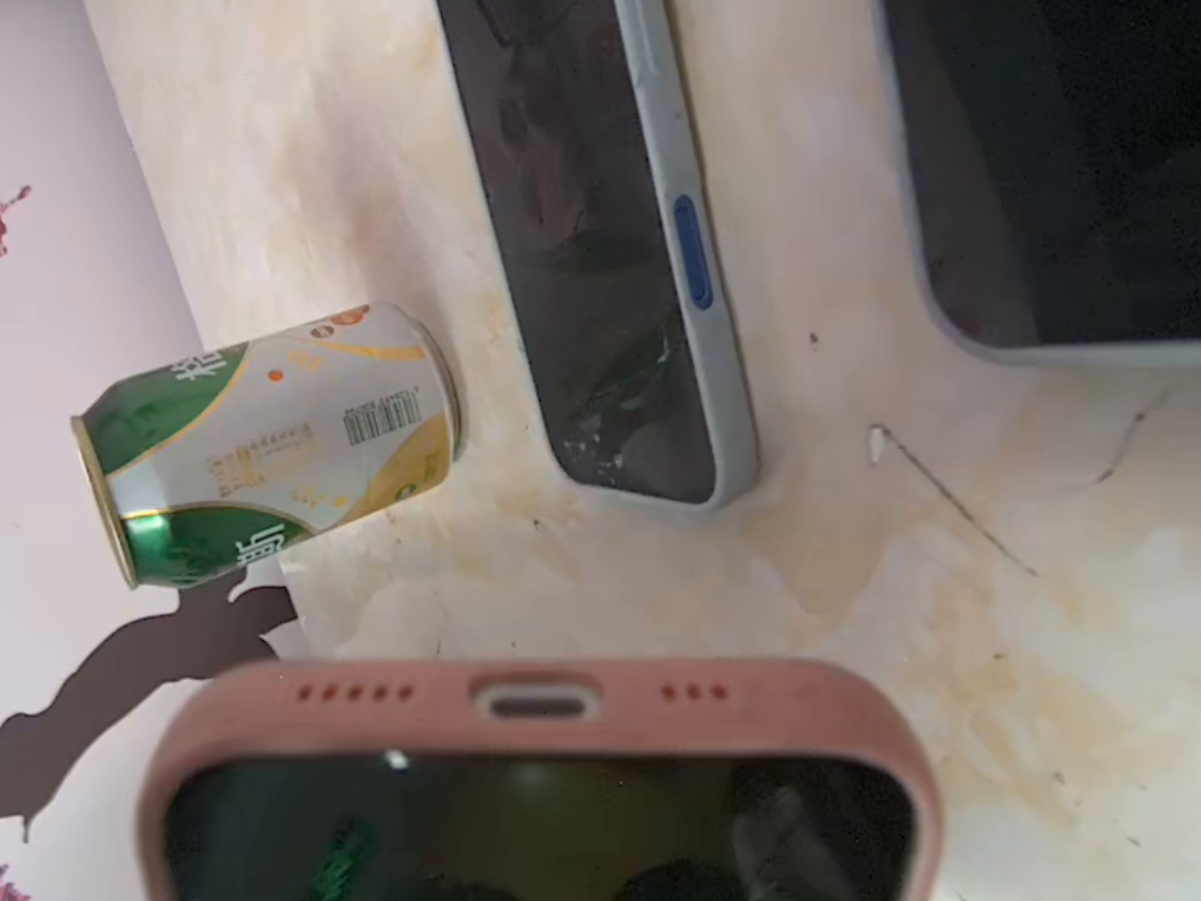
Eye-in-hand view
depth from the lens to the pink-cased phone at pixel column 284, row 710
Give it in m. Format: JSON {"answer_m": 0.081}
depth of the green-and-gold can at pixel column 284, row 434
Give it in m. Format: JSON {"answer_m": 0.285}
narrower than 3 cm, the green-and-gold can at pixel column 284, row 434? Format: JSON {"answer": false}
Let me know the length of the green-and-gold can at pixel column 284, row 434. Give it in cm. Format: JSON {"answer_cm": 11.2}
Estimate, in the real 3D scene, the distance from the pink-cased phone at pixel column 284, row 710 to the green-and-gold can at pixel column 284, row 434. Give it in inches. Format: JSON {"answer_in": 8.3}
